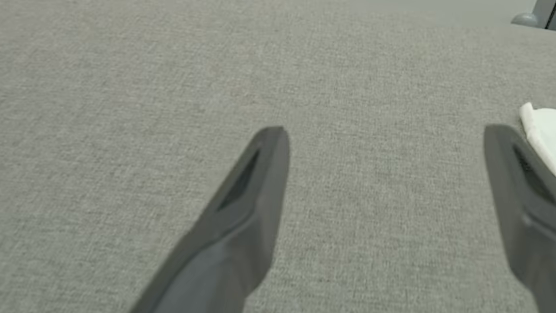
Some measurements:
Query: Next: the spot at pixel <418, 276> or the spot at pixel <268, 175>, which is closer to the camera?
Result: the spot at pixel <268, 175>
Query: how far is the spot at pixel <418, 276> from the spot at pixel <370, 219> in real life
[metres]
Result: ~0.031 metres
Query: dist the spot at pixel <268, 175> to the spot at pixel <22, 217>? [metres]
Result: ~0.151 metres
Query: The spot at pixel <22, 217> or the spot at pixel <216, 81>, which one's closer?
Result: the spot at pixel <22, 217>
